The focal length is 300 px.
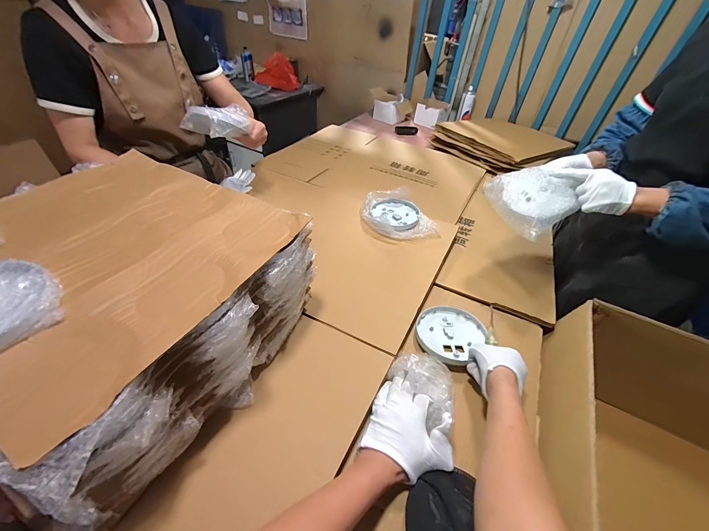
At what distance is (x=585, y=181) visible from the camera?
0.601 m

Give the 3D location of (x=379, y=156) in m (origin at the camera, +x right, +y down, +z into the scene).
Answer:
(0.096, -0.419, 1.158)

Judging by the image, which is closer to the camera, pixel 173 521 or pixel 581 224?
pixel 173 521

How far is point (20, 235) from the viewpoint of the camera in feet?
1.377

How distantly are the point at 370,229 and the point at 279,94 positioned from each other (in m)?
1.259

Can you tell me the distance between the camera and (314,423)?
0.484 meters

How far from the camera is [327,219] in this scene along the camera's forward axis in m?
0.811

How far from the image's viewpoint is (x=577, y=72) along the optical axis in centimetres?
126.6

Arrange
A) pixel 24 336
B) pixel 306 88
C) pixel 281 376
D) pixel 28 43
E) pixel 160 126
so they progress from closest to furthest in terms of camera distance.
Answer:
pixel 24 336 → pixel 281 376 → pixel 28 43 → pixel 160 126 → pixel 306 88

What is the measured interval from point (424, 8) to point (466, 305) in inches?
56.29

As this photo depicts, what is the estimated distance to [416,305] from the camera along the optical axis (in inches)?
24.27

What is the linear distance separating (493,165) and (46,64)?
1243 millimetres

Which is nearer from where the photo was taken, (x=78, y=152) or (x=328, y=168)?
(x=78, y=152)

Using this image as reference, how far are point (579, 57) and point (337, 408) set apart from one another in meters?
1.623

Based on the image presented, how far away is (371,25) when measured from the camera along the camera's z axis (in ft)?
4.951

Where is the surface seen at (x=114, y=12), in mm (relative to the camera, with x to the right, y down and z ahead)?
(-538, -567, 675)

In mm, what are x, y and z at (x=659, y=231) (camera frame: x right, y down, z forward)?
(570, -64, 563)

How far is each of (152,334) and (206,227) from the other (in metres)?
0.191

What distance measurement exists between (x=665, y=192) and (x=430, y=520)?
2.212 feet

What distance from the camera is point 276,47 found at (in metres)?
1.712

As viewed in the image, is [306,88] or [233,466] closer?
[233,466]

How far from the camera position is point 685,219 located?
516 mm

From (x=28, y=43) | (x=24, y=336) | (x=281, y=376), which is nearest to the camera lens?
(x=24, y=336)
